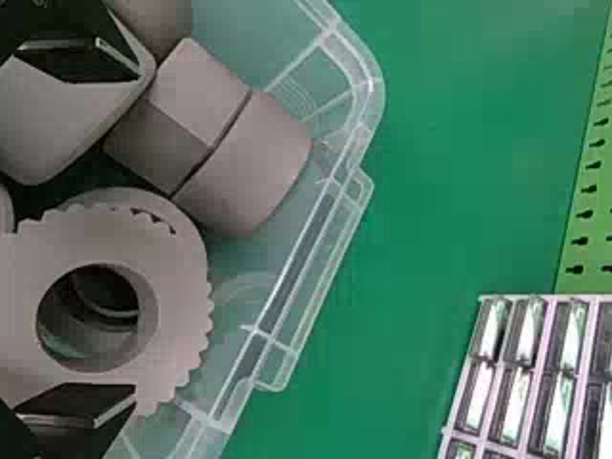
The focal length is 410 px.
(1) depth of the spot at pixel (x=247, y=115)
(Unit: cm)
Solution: 26 centimetres.
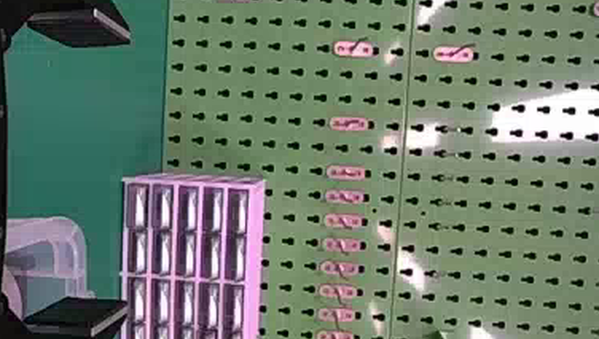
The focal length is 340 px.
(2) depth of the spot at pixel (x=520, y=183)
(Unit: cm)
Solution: 70 centimetres.
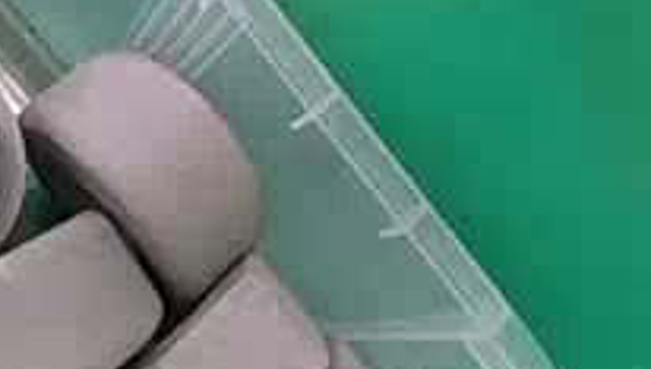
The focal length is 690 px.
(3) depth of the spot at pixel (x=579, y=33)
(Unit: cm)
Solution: 49 centimetres.
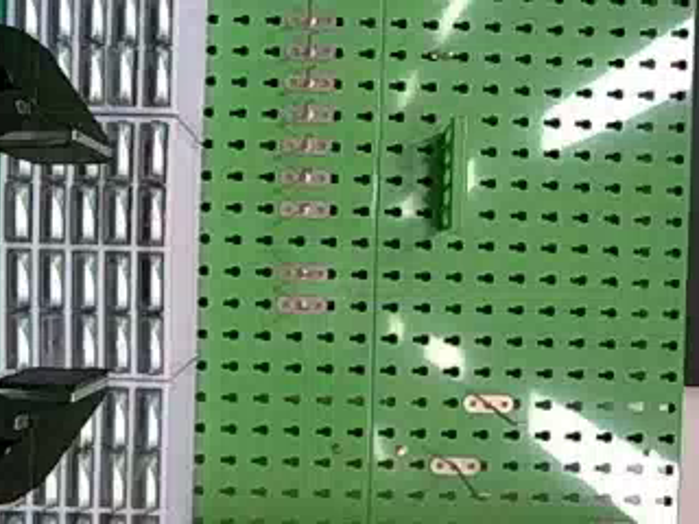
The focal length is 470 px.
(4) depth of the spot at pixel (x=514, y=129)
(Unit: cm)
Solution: 77 centimetres.
